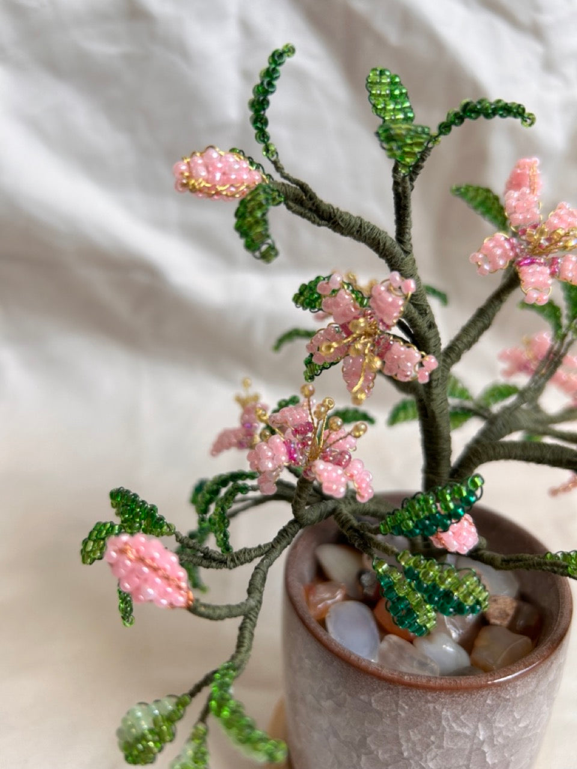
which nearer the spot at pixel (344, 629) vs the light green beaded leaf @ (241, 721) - the light green beaded leaf @ (241, 721)
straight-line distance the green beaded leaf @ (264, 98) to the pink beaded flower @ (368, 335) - 5.4 centimeters
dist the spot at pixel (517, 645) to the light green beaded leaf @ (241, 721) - 8.9 centimeters
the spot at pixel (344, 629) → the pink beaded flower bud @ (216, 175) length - 11.7 centimeters
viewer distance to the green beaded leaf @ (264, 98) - 23.1 centimeters
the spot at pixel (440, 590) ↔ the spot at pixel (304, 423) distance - 4.6 centimeters
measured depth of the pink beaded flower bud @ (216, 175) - 21.6 centimeters
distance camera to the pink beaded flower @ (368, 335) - 23.0 centimeters
